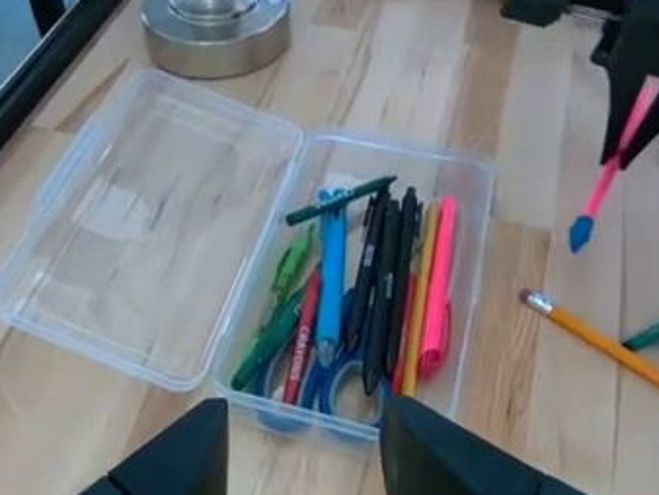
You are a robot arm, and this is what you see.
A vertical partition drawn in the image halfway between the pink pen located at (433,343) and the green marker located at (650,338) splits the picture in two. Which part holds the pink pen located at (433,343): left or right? Left.
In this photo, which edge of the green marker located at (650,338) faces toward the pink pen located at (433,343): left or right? Left.
